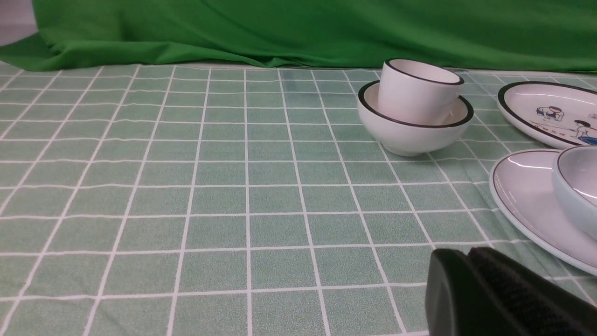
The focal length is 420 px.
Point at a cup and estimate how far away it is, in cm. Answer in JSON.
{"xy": [419, 87], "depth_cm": 38.0}
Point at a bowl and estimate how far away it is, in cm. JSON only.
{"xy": [575, 162], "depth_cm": 36.1}
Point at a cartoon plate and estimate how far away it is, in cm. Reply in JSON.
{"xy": [550, 108], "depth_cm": 54.8}
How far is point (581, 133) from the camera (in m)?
0.496
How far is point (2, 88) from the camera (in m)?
0.494
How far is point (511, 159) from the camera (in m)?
0.410
